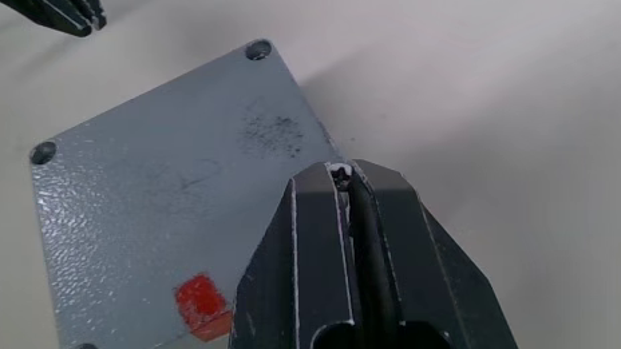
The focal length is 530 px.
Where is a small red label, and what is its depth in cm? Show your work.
Position in the image: (202, 306)
Endpoints: (187, 282), (220, 336)
Size in the image = √((220 - 187)² + (336 - 282)²) = 63 px
Actual size ≈ 1.3 cm
Depth = focal length · actual size / size in the image = 530 · 1.3 / 63 = 10.9 cm
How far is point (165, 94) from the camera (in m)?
0.14
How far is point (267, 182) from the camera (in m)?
0.12
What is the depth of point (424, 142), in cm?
18.8
